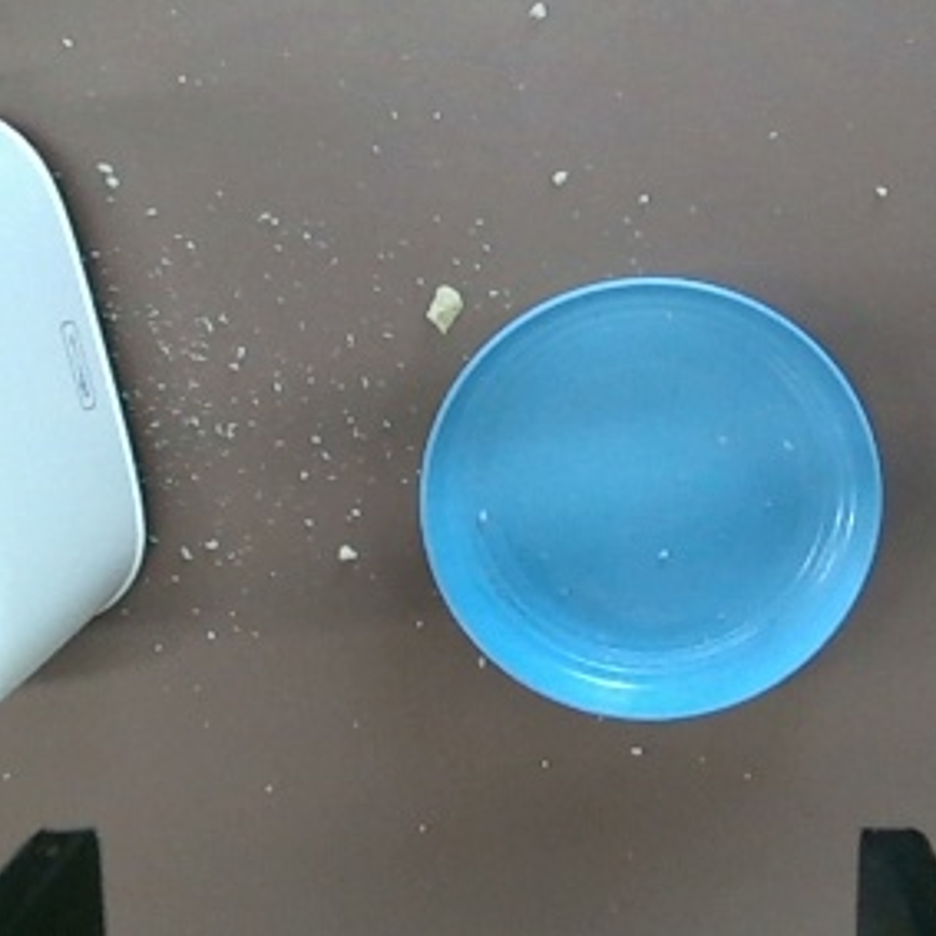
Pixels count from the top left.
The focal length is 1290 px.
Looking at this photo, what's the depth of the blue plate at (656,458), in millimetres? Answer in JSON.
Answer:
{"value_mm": 562}
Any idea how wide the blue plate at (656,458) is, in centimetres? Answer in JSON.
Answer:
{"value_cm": 19.6}
